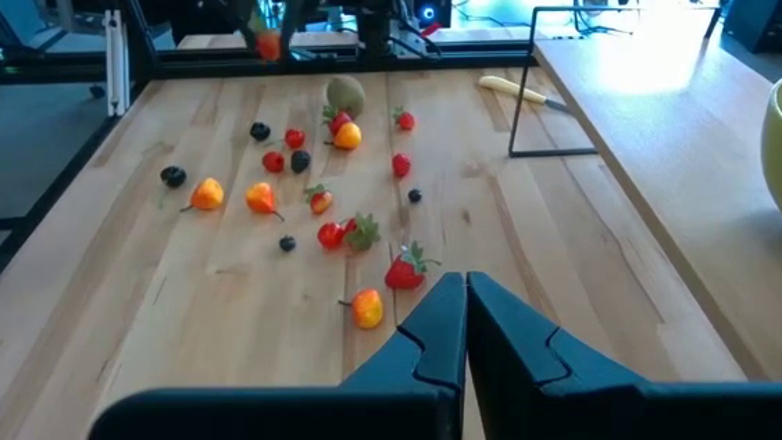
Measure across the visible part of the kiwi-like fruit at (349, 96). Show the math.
Actual size: about 5.7 cm
Edge pixels: (327, 83), (363, 104)
Size in the image = sqrt((363 - 327)^2 + (104 - 83)^2) = 42 px
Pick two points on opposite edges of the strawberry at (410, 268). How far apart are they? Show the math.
Actual size: about 3.9 cm
Edge pixels: (392, 288), (422, 255)
Size in the image = sqrt((422 - 392)^2 + (288 - 255)^2) = 45 px
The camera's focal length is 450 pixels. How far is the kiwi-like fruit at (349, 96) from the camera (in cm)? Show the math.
Depth = focal length * actual size / size in the image = 450 * 5.7 / 42 = 61.1 cm
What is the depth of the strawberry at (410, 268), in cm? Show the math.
Depth = focal length * actual size / size in the image = 450 * 3.9 / 45 = 39.0 cm
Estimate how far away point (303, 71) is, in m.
0.735
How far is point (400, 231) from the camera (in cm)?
46.5
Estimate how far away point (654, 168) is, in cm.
30.3
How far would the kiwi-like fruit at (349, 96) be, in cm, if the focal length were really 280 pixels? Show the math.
Depth = focal length * actual size / size in the image = 280 * 5.7 / 42 = 38.0 cm
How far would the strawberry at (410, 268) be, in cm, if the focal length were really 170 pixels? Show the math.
Depth = focal length * actual size / size in the image = 170 * 3.9 / 45 = 14.7 cm
